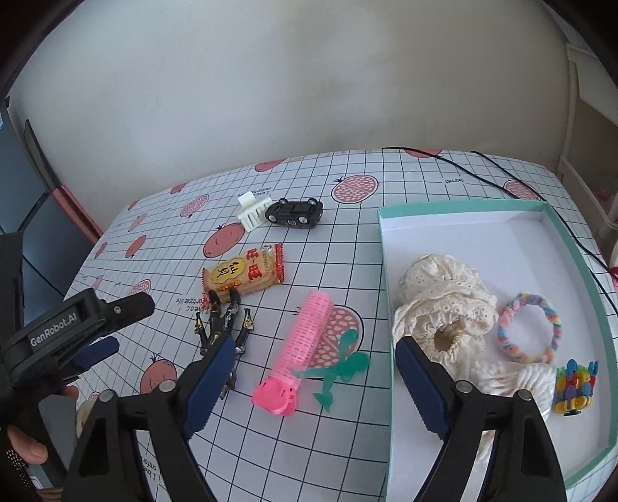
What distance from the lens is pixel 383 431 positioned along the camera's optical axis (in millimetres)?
140

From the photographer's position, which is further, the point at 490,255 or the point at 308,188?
the point at 308,188

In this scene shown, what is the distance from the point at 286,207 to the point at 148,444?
337mm

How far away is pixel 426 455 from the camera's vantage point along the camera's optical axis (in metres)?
0.12

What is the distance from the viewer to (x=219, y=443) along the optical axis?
15.9 centimetres

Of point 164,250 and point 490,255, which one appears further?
point 164,250

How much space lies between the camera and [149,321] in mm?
272

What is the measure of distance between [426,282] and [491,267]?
0.305 ft

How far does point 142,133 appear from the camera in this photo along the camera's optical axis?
49.4 centimetres

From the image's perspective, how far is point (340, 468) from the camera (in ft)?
0.42

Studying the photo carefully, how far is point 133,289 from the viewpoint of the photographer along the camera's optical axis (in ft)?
1.09

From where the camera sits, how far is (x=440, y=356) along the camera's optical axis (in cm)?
13.2

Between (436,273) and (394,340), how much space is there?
6.5cm

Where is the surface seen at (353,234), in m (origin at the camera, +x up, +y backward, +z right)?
(0.042, -0.263, 0.045)

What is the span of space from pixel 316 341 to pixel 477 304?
0.12 metres

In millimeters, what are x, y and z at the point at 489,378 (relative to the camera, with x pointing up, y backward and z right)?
(-67, -107, 110)

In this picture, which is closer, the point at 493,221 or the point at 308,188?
the point at 493,221

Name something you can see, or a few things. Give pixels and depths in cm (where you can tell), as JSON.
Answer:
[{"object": "cream lace scrunchie", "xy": [443, 304]}, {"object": "pink hair roller", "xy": [304, 340], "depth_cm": 17.7}, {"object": "rainbow hair tie", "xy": [529, 328]}, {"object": "black cable", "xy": [499, 167]}, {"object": "green clip", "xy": [340, 370], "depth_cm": 16.6}, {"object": "teal box", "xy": [456, 203], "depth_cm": 21.2}]
